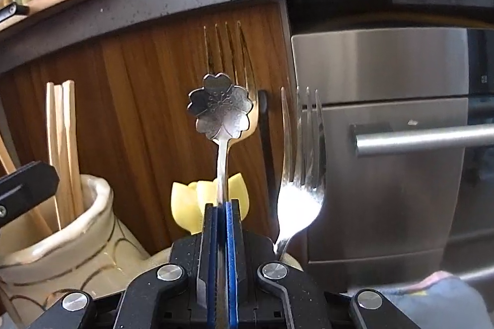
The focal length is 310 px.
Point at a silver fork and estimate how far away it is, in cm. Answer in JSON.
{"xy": [301, 193], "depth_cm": 13.1}
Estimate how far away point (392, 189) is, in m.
0.316
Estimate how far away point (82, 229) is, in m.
0.113
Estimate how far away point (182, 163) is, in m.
0.370
